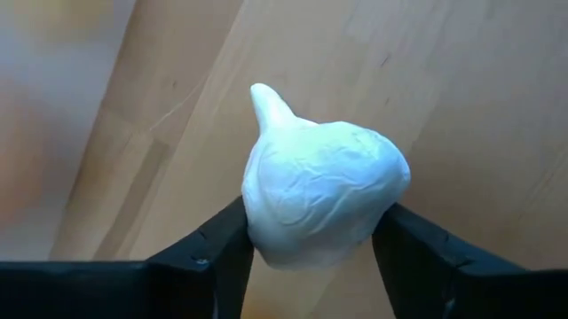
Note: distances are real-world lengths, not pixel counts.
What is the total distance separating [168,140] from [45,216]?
0.077 m

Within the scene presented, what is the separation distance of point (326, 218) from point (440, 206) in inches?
2.51

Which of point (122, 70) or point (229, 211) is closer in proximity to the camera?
point (229, 211)

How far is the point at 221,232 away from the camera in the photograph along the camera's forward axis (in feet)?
0.252

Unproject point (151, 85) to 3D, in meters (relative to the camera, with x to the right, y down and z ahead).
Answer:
(-0.066, -0.037, 0.139)

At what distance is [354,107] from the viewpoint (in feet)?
0.400

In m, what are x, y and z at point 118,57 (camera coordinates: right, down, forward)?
(-0.084, -0.052, 0.142)

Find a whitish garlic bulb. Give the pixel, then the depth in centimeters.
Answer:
(319,190), 8.2 centimeters

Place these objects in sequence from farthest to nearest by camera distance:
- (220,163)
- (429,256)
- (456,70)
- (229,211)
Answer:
(220,163), (456,70), (229,211), (429,256)

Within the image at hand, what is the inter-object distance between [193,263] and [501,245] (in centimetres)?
12.0

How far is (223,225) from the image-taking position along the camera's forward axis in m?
0.081

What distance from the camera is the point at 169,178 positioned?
14.1 cm

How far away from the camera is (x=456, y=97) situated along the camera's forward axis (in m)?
0.114

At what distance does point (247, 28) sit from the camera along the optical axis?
0.128 metres

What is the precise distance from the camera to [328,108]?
0.406ft

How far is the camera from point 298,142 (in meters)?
0.089

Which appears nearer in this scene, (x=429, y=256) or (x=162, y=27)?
(x=429, y=256)

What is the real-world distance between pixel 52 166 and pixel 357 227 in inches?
5.63
